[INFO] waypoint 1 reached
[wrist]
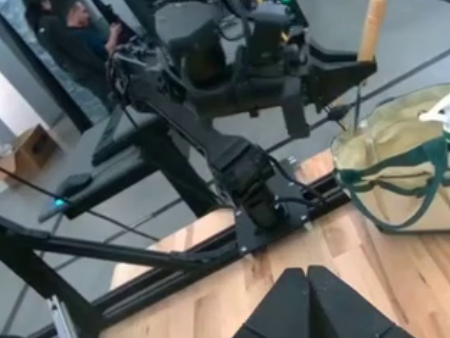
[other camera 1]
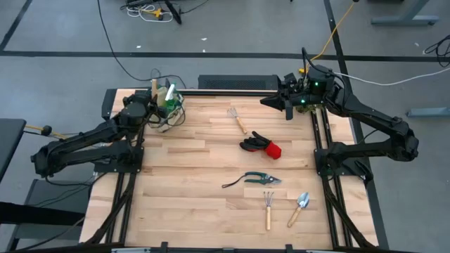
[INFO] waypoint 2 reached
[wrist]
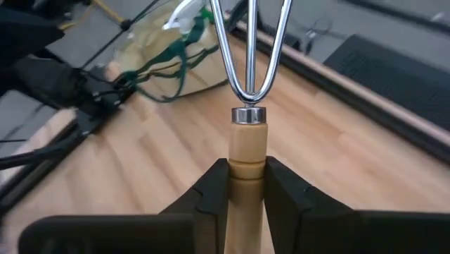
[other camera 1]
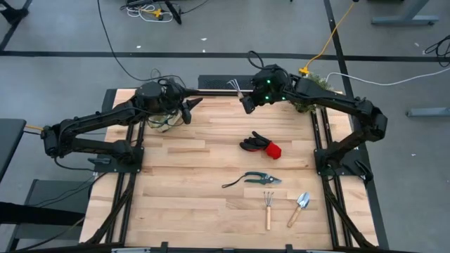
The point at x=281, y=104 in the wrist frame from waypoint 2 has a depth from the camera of 0.417 m.
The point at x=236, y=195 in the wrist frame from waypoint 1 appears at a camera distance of 0.707 m.
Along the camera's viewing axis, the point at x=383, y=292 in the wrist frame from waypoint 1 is 0.541 m out.
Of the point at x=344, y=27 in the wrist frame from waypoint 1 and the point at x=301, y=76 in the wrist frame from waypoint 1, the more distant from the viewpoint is the point at x=344, y=27 in the wrist frame from waypoint 1.
